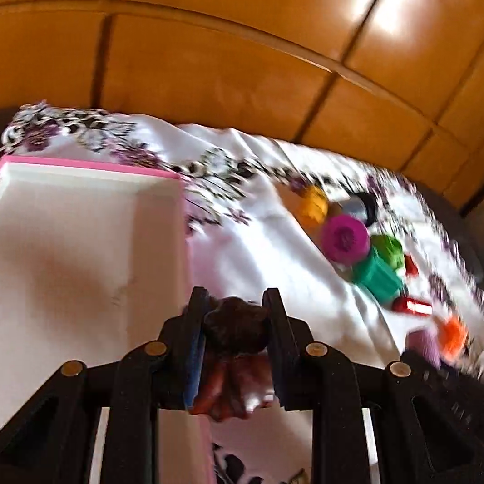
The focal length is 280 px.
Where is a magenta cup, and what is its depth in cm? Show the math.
Pixel: (345, 238)
Edges: (338, 263), (353, 217)
Apparent span = √((353 - 338)² + (263 - 217)²) = 48 px
True span ≈ 5.5 cm
Depth = focal length · true span / apparent span = 280 · 5.5 / 48 = 32.1 cm
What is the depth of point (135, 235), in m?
0.229
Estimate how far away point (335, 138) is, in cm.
55.1
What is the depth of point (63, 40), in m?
0.273
